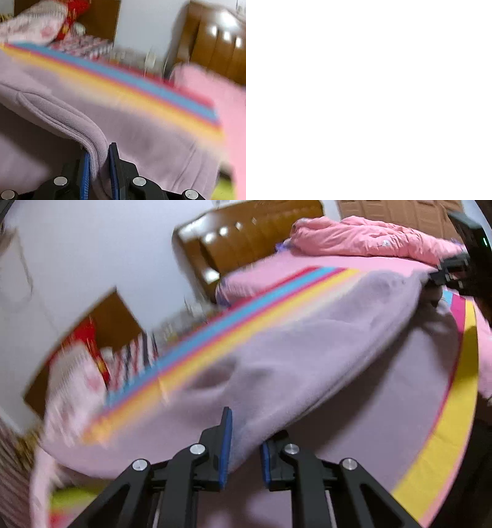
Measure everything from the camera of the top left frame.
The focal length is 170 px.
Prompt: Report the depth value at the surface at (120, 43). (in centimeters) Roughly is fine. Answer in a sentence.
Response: From the lens, the surface at (120, 43) is about 155 cm away.

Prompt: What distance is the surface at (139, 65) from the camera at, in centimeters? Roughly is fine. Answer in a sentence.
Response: In camera coordinates, the surface at (139, 65) has a depth of 123 cm.

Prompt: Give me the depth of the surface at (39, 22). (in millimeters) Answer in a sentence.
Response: Relative to the camera, the surface at (39, 22) sits at a depth of 1118 mm.

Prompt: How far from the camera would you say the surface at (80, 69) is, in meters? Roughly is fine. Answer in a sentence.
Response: Looking through the camera, the surface at (80, 69) is about 0.47 m away.

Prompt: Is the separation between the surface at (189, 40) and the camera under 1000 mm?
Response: no

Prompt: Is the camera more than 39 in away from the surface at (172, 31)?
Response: yes

